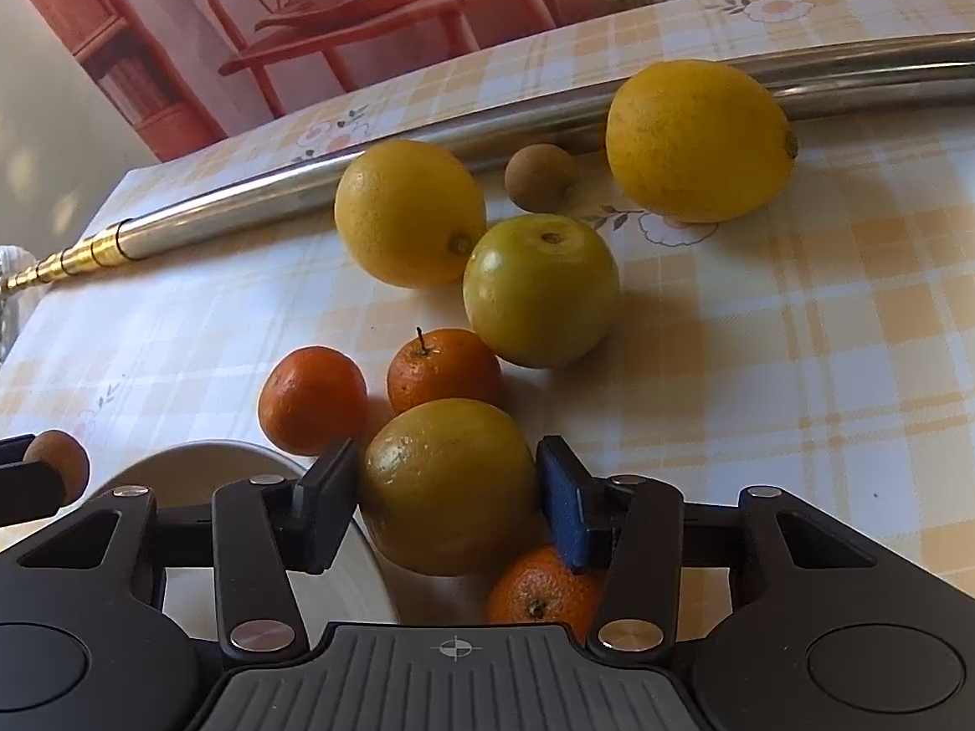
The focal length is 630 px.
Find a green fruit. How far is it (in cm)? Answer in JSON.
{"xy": [540, 278], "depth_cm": 17.5}
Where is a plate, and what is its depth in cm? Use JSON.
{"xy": [186, 474], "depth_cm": 21.0}
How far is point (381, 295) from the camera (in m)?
0.263
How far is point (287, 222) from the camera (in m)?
0.341
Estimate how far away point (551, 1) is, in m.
0.623
